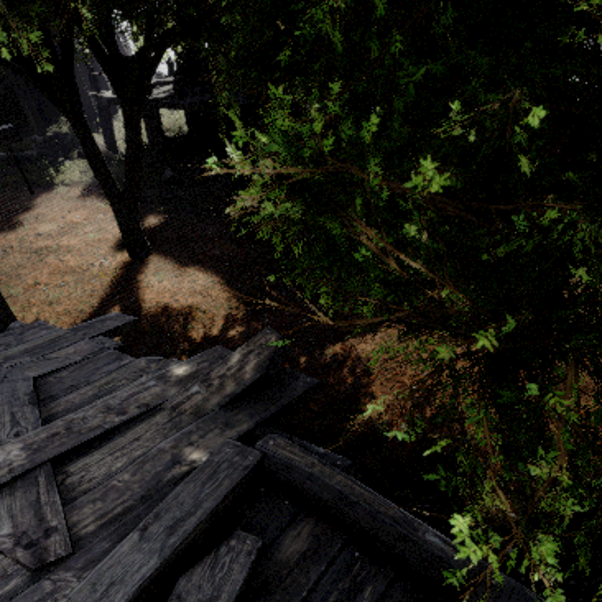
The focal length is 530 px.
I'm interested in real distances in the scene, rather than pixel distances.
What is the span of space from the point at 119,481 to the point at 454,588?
2724mm

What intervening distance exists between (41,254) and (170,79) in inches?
375

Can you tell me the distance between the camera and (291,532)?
360 cm

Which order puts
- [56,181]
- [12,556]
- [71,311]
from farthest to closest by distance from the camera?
1. [56,181]
2. [71,311]
3. [12,556]

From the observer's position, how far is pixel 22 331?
7.15m

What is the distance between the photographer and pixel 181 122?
25808 millimetres

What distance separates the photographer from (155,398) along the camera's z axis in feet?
17.6

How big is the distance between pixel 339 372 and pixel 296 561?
684 cm

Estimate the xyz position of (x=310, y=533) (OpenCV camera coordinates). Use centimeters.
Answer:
(6, 167, 358)

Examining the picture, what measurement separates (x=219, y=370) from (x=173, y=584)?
237 cm

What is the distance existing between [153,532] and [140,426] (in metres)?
1.60

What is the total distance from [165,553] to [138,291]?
35.9ft

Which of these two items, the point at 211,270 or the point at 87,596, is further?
the point at 211,270

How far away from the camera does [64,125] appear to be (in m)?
25.9

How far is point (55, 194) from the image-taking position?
19.7 metres

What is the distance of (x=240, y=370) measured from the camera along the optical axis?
5.36 m

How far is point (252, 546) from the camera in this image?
325 cm

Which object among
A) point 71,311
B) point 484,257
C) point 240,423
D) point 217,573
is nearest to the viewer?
point 484,257

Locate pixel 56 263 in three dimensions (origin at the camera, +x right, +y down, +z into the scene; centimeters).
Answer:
(-633, -81, 1540)

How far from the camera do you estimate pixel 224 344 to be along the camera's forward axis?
37.6 feet

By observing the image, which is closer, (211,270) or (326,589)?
(326,589)

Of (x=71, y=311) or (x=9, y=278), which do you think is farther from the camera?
(x=9, y=278)

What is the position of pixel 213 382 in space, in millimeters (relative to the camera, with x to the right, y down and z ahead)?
(-848, 840, 5342)
